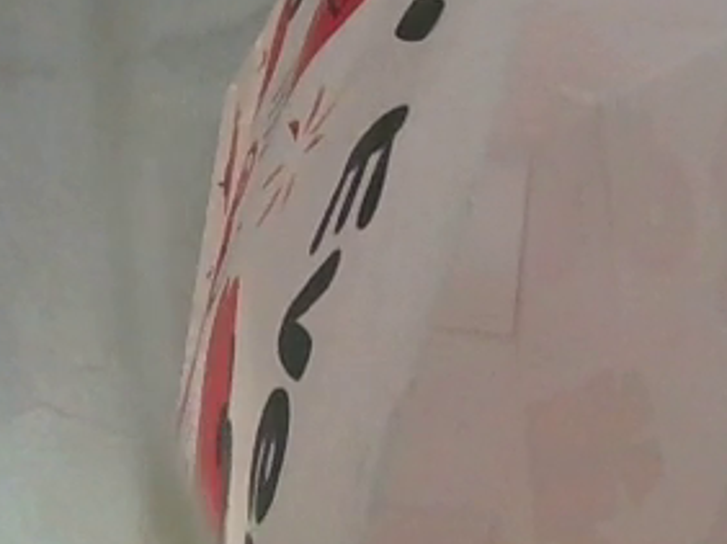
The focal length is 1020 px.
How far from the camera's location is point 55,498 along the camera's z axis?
13.01 inches

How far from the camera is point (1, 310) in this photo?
0.336 m

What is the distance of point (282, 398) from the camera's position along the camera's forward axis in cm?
10.1

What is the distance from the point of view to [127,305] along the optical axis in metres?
0.348

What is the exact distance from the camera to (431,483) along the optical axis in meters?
0.349

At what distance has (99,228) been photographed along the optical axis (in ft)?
1.148

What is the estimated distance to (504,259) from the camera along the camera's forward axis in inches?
14.15

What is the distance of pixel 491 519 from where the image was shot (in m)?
0.344

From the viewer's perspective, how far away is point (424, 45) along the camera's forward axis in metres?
0.106
